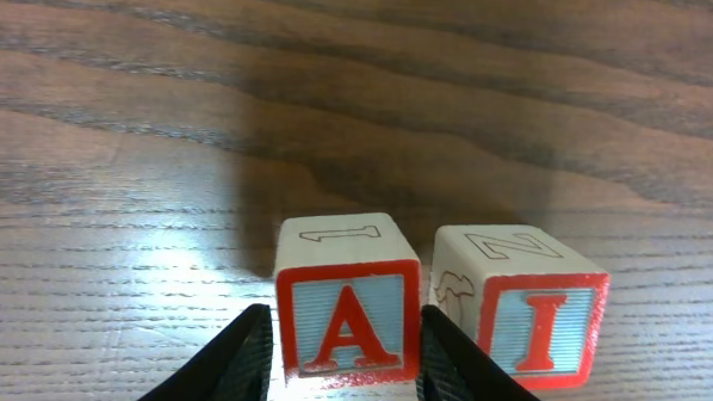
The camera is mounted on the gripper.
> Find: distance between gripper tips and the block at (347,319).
1.6cm.
